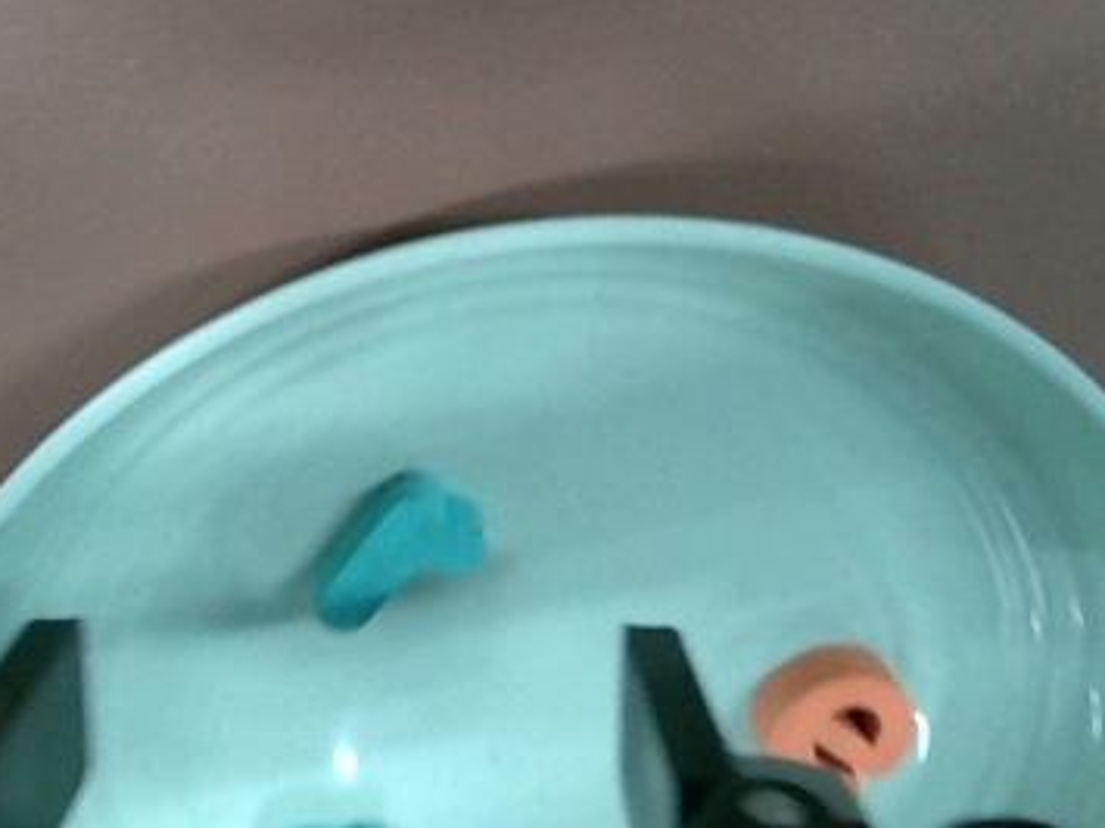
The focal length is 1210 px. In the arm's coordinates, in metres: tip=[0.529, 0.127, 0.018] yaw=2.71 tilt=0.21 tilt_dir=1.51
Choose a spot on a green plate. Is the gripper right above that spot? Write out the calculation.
Green plate: pixel (1056, 421)
Where the gripper would land: (357, 602)
Error right in the image ≈ 0.099 m
Error up in the image ≈ 0.030 m
Image right, in the arm's axes = (cos(yaw), sin(yaw)) = (cos(2.71), sin(2.71)) = (-0.908, 0.418)
Image up, in the arm's axes = (-sin(yaw), cos(yaw)) = (-0.418, -0.908)
Move = error right × image right + error up × image up = 0.099 × (-0.908, 0.418) + 0.030 × (-0.418, -0.908) = (-0.102, 0.014) m
Goal = tip + move = (0.529, 0.127) + (-0.102, 0.014) = (0.427, 0.141) m
Length of the move = √((-0.102)² + 0.014²) = 0.103 m
Lined up (within 0.02 m)? 0.103 ≥ 0.02, so no
